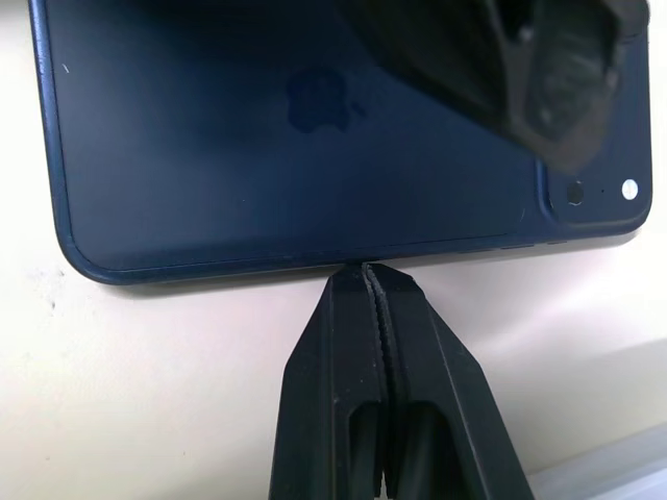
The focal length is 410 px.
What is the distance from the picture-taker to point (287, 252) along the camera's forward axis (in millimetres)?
93

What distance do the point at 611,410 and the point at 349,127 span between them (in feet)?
0.369

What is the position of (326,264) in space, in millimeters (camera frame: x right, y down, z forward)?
(0, 3, 95)

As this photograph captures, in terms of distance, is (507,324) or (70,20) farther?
(507,324)

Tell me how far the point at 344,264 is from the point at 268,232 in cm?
1.9

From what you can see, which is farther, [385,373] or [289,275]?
[289,275]

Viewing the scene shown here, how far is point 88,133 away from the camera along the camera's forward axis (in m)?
0.083

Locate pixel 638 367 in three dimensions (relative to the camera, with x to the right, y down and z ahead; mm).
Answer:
(97, 37, 127)

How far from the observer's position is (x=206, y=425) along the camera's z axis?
0.096m

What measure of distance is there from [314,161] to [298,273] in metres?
0.027

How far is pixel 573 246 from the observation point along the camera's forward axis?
0.434ft

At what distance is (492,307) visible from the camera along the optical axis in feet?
0.391

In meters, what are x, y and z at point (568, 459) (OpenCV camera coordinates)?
(0.069, 0.060, 0.116)

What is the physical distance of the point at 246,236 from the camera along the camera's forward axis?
3.57 inches

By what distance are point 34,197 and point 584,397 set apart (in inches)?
6.12

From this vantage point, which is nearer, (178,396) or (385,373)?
(385,373)

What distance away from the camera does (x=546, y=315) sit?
4.88 inches

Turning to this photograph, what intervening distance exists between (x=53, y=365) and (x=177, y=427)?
3.1cm

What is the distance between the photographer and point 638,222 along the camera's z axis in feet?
0.421

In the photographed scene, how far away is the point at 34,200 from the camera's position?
0.093 meters

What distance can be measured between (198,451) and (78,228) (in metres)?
0.056
